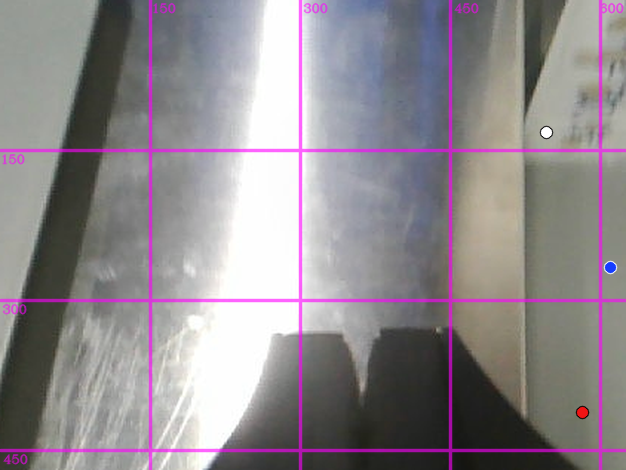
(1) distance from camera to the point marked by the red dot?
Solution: About 1.002 m.
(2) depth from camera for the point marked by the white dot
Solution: About 1.041 m.
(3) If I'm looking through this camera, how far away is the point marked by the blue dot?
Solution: About 1.065 m.
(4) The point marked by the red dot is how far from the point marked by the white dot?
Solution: About 0.393 m.
